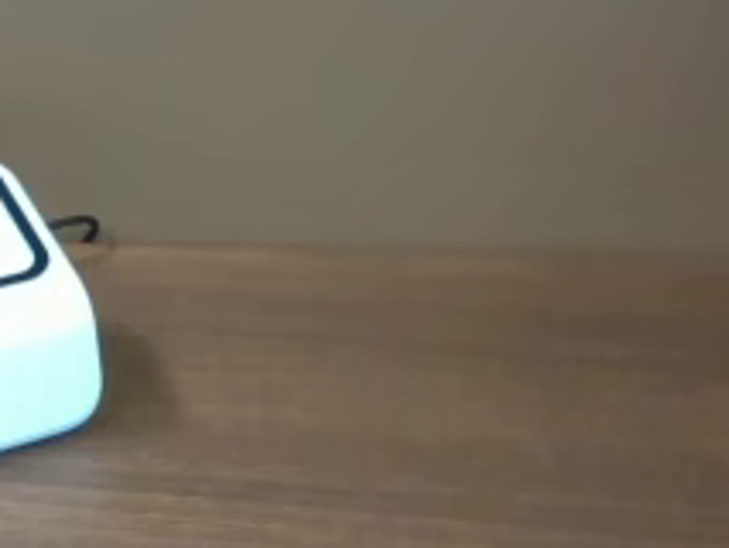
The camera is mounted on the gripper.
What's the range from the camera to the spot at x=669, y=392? 0.520 m.
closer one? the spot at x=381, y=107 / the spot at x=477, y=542 The spot at x=477, y=542.
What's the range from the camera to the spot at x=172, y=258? 0.612 m.
